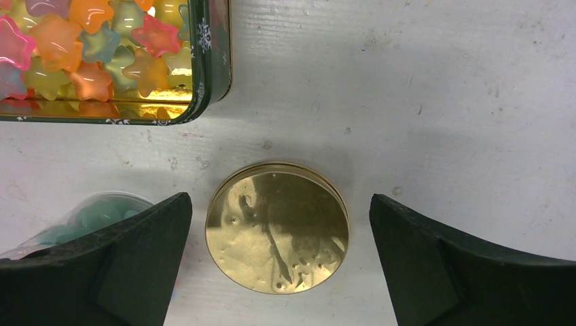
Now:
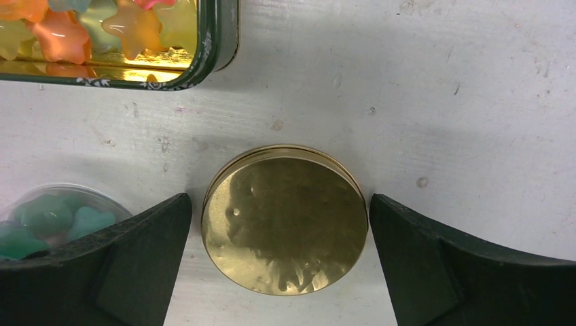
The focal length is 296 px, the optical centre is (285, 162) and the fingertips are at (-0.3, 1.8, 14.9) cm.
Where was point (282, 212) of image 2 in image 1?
[273, 219]
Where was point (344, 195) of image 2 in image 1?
[328, 204]
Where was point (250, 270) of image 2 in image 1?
[248, 271]
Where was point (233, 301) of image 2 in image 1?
[236, 301]
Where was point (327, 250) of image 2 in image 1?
[315, 253]
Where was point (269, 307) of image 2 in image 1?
[268, 306]
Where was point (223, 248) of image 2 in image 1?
[224, 252]
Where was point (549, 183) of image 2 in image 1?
[513, 189]
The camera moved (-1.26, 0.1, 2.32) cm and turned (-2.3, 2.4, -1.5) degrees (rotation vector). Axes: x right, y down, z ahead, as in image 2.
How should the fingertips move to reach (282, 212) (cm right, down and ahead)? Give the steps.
Same point in image 1: (273, 219)
Lens distortion: small
With the camera's turn undone = (273, 219) rotated by (2.3, -2.4, 1.5) degrees = (259, 206)
Shift in x = 259 − 282 = -23 px
Pixels from centre = 259 − 285 = -26 px
Depth = (focal length × move right − pixels from centre × move ahead) ÷ shift = (296 × (-1.26) − (-26) × 2.32) ÷ (-23) = (-372.96 − (-60.32)) ÷ (-23) = -312.64 ÷ (-23) = 13.6 cm
Right of the camera = (x − centre x) × depth ÷ focal length = (282 − 285) × 13.6 ÷ 296 = -0.1 cm
Down from the camera = (y − centre y) × depth ÷ focal length = (212 − 162) × 13.6 ÷ 296 = 2.3 cm
From the fingertips = (right, down, depth) − fingertips = (-0.1, 2.3, 13.6) − (-0.3, 1.8, 14.9) = (0.2, 0.5, -1.3) cm
Is that point where the fingertips would close? yes
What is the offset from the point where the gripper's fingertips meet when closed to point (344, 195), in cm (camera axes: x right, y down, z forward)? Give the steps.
Same point in image 1: (328, 204)
Lens distortion: small
With the camera's turn undone = (328, 204) rotated by (2.3, -2.4, 1.5) degrees = (314, 193)
Shift in x = 314 − 344 = -30 px
Pixels from centre = 314 − 285 = 29 px
Depth = (focal length × move right − pixels from centre × move ahead) ÷ shift = (296 × (-1.26) − 29 × 2.32) ÷ (-30) = (-372.96 − 67.28) ÷ (-30) = -440.24 ÷ (-30) = 14.7 cm
Right of the camera = (x − centre x) × depth ÷ focal length = (344 − 285) × 14.7 ÷ 296 = 2.9 cm
Down from the camera = (y − centre y) × depth ÷ focal length = (195 − 162) × 14.7 ÷ 296 = 1.6 cm
From the fingertips = (right, down, depth) − fingertips = (2.9, 1.6, 14.7) − (-0.3, 1.8, 14.9) = (3.2, -0.2, -0.2) cm
Is that point where the fingertips would close? maybe
